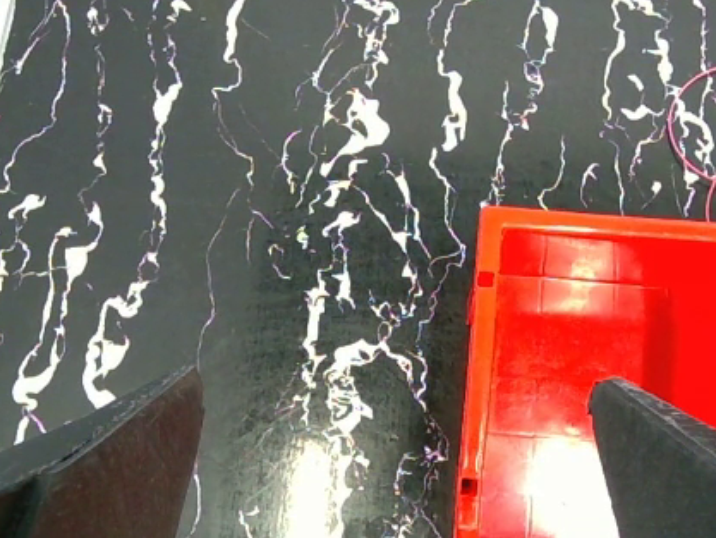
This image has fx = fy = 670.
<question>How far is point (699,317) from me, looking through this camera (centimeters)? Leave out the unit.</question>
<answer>31.0</answer>
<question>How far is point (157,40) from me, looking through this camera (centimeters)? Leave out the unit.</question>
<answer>44.0</answer>
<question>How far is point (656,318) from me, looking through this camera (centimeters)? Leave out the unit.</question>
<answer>35.3</answer>
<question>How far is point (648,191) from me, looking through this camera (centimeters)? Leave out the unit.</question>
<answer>37.6</answer>
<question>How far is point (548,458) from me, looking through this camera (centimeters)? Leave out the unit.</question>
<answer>34.1</answer>
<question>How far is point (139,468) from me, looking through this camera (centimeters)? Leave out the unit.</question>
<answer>11.3</answer>
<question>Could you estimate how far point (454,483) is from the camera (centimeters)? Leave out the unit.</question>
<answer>34.4</answer>
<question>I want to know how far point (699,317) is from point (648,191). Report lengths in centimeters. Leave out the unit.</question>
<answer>9.5</answer>
